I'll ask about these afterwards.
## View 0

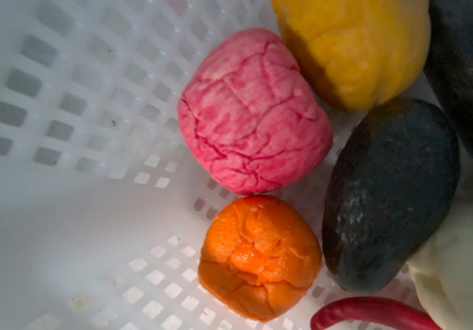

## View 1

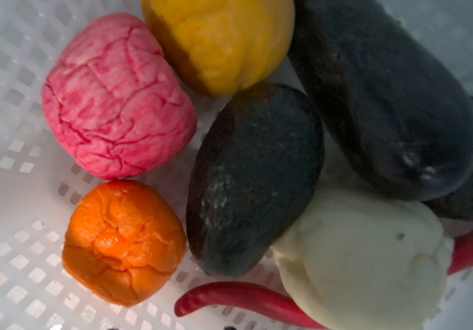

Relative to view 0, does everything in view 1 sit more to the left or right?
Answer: left
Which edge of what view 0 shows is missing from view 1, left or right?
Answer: left
